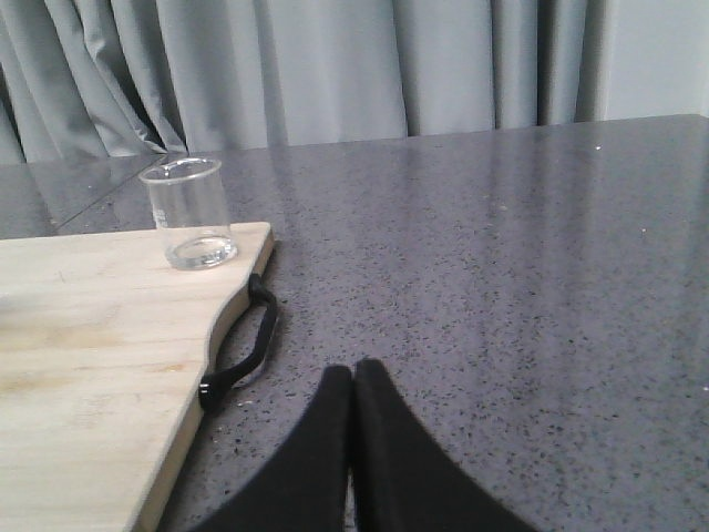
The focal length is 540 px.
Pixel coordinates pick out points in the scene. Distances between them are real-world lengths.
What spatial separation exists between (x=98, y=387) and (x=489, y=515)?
0.725 ft

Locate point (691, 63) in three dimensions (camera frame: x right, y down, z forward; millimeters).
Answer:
(394, -226, 648)

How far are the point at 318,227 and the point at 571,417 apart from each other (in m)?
0.27

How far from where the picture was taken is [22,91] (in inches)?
27.57

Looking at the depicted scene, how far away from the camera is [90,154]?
74.1 centimetres

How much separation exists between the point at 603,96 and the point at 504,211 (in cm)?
33.3

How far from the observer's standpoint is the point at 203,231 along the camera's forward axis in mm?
339

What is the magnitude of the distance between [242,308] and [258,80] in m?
0.47

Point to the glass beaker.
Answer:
(189, 214)

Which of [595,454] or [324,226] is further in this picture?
[324,226]

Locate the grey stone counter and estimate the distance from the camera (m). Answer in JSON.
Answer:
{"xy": [532, 245], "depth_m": 0.376}

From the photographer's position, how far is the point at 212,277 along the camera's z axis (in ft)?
1.08

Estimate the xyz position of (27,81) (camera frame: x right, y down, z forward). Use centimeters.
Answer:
(-41.8, -21.8, 68.8)

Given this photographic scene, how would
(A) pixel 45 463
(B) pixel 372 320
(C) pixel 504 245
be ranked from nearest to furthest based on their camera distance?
(A) pixel 45 463
(B) pixel 372 320
(C) pixel 504 245

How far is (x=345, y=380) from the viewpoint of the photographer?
0.10 metres

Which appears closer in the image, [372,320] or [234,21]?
[372,320]

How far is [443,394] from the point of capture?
0.24m

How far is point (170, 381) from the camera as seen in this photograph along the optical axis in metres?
0.24

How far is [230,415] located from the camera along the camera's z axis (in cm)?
24.2

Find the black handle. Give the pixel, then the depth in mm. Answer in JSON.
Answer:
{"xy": [266, 336], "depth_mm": 277}
